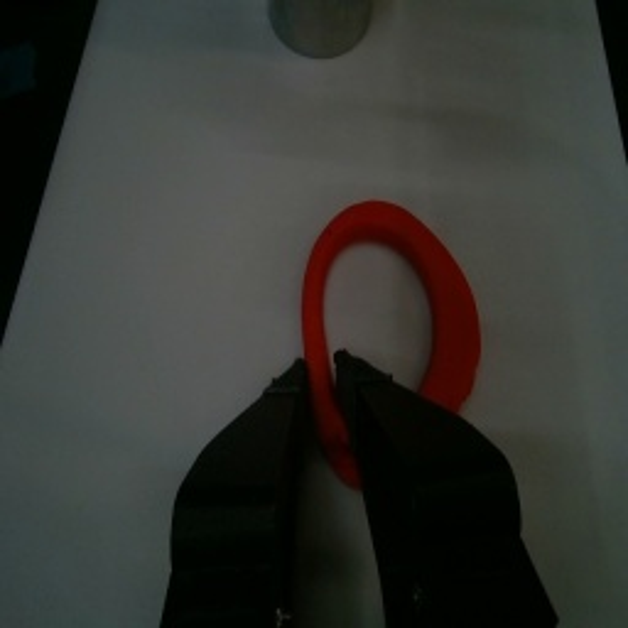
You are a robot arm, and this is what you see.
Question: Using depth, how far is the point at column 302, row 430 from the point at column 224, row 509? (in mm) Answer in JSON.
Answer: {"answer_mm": 61}

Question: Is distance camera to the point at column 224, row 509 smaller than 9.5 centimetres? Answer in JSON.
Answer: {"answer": true}

